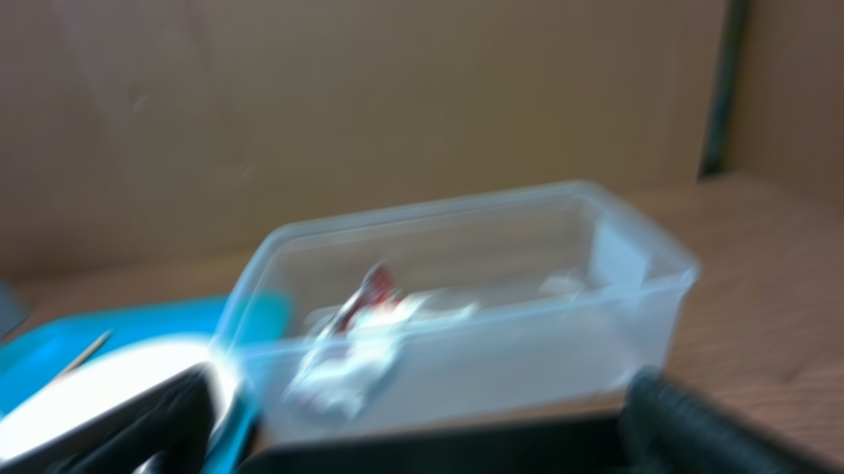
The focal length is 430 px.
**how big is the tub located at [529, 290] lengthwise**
It's about 29.8 centimetres long.

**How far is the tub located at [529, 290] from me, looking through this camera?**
I'd estimate 43.9 centimetres.

